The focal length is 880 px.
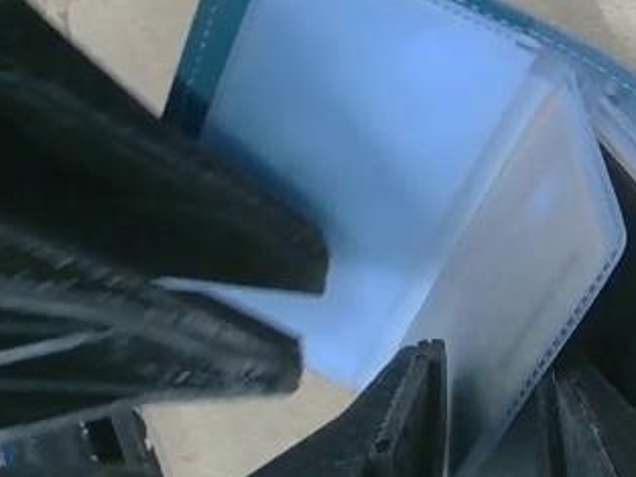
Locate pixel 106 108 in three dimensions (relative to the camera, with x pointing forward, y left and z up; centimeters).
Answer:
(16.5, 3.6, 2.3)

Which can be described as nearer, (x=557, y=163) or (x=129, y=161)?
(x=557, y=163)

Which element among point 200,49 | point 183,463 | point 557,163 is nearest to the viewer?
point 557,163

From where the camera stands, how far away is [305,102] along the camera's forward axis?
6.70 inches

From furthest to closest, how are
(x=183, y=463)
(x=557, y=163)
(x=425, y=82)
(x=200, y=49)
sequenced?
(x=183, y=463)
(x=200, y=49)
(x=425, y=82)
(x=557, y=163)

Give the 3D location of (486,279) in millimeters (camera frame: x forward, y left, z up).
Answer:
(148, -29, -7)

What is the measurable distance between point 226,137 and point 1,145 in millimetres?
40

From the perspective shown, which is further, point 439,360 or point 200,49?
point 200,49

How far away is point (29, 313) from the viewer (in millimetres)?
158

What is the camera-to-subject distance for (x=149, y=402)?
174 mm

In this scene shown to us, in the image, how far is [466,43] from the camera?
0.497ft

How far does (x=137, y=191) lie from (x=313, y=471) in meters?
0.10

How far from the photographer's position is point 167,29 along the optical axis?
27.8 centimetres

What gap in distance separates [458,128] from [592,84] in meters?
0.03

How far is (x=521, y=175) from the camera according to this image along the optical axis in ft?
0.48

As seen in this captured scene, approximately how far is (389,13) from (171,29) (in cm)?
13.6

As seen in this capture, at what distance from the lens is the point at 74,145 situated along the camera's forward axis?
16.8 centimetres

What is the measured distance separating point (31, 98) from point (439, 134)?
0.229 ft

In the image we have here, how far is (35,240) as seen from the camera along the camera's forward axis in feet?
0.48

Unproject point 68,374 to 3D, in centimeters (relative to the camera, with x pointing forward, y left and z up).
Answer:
(17.4, 4.4, -2.4)

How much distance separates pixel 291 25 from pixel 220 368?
0.06 meters

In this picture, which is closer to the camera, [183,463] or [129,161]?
[129,161]

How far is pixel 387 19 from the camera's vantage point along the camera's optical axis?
155mm
